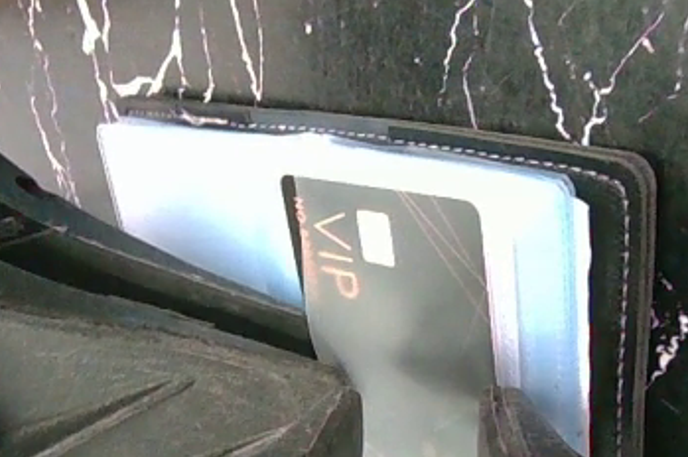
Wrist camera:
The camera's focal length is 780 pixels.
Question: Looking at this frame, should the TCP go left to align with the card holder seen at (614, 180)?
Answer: No

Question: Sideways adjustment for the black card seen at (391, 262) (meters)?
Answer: 0.005 m left

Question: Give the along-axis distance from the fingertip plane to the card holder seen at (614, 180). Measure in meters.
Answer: 0.013 m

